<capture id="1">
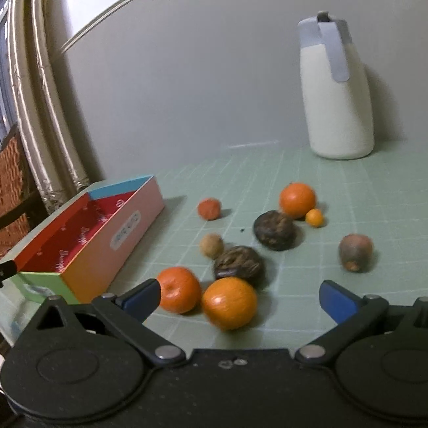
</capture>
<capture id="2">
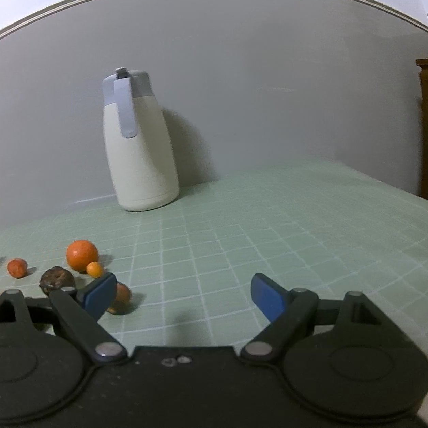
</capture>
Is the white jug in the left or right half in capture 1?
Right

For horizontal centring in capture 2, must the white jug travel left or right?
Right

